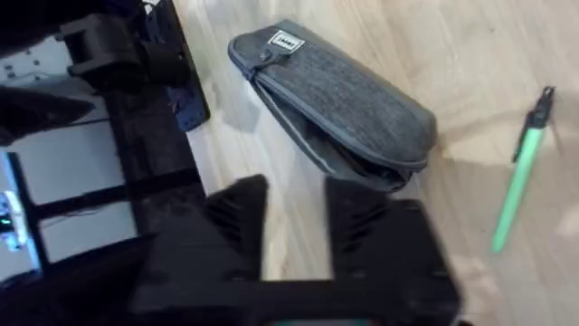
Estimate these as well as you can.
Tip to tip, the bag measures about 21.8 centimeters.
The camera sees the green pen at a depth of 25.8 centimeters.
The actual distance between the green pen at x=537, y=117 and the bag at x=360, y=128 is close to 13.8 centimeters.
